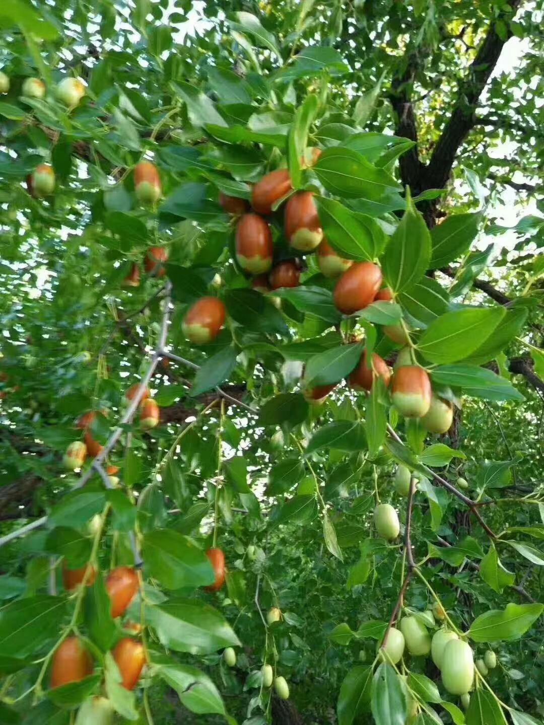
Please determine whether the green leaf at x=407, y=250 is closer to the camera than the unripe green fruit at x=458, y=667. Yep
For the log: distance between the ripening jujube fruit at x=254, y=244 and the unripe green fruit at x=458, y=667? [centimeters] 27.1 cm
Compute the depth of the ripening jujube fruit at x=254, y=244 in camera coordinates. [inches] 18.6 in
